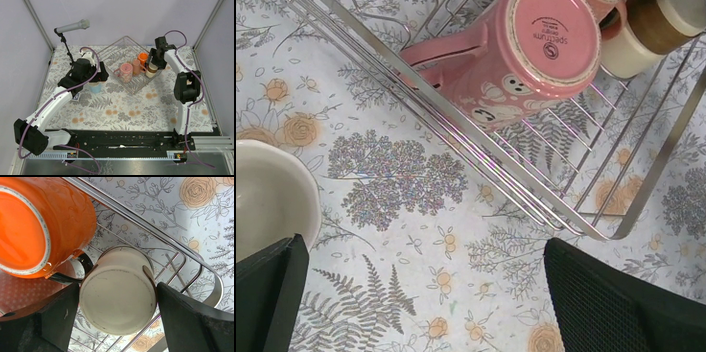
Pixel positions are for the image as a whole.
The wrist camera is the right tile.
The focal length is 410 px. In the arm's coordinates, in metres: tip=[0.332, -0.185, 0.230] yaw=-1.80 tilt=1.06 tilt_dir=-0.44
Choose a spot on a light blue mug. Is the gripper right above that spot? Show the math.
Light blue mug: at (241, 205)
Spot straight below the gripper: (337, 246)
Gap right in the image: about -0.075 m
Gap up in the image: about 0.030 m
Image right, in the arm's axes = (cos(yaw), sin(yaw)) = (cos(-1.80), sin(-1.80)) = (-0.227, -0.974)
Image up, in the arm's axes = (-sin(yaw), cos(yaw)) = (0.974, -0.227)
Move = gap right * image right + gap up * image up = -0.075 * (-0.227, -0.974) + 0.030 * (0.974, -0.227) = (0.046, 0.066) m
Target = tip + move = (0.332, -0.185) + (0.046, 0.066) = (0.378, -0.119) m
Distance to move = sqrt(0.046^2 + 0.066^2) = 0.080 m
Lined up (within 0.02 m)? 0.080 >= 0.02, so no
